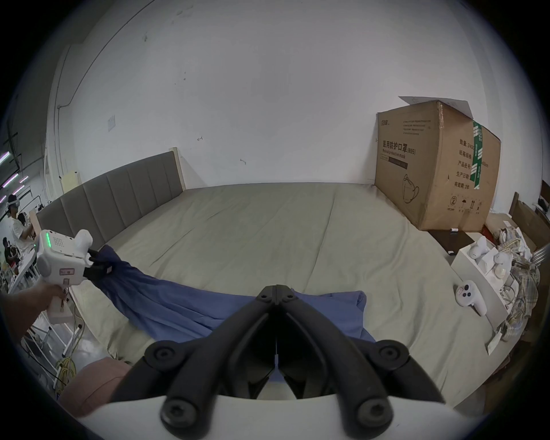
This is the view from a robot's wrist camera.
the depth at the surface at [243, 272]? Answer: 39.0 centimetres
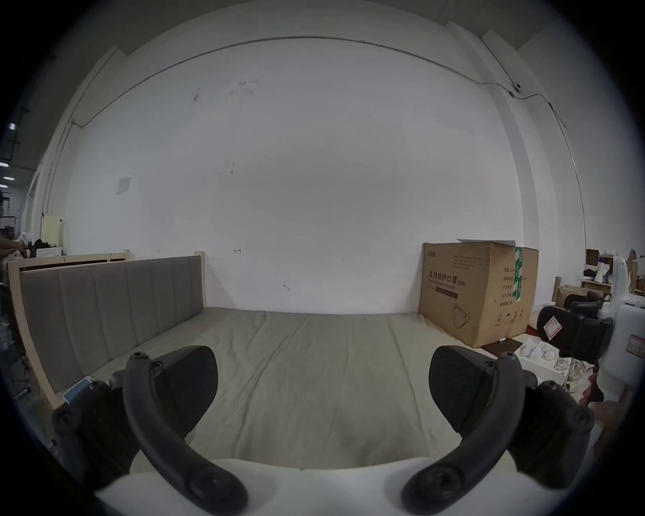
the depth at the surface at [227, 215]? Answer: 114.9 centimetres
